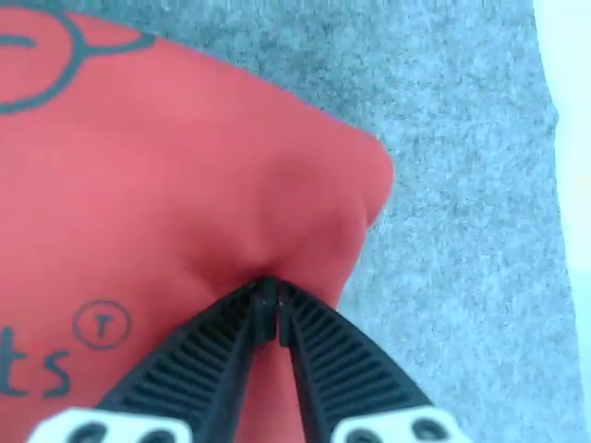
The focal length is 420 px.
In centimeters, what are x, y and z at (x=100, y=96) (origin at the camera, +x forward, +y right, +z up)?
(8.9, -4.4, 2.7)

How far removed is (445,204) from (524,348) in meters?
0.106

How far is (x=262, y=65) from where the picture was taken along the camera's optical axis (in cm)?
17.9

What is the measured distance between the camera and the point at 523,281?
0.247 meters

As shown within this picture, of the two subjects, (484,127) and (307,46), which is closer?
(307,46)

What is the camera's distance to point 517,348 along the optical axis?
0.247 metres

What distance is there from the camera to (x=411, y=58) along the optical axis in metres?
0.209

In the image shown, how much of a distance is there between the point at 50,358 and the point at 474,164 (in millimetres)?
211

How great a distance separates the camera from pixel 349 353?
0.320 feet

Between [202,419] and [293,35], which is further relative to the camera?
[293,35]

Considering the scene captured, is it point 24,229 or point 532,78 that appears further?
point 532,78

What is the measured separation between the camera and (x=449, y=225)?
0.223 m

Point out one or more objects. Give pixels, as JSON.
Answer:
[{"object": "red shirt", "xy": [167, 185]}]

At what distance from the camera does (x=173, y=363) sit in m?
0.091

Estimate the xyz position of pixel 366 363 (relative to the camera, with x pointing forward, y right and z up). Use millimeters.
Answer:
(94, 14, -32)

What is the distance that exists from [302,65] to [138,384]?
14.8cm

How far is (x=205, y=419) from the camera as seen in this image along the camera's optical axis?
79mm
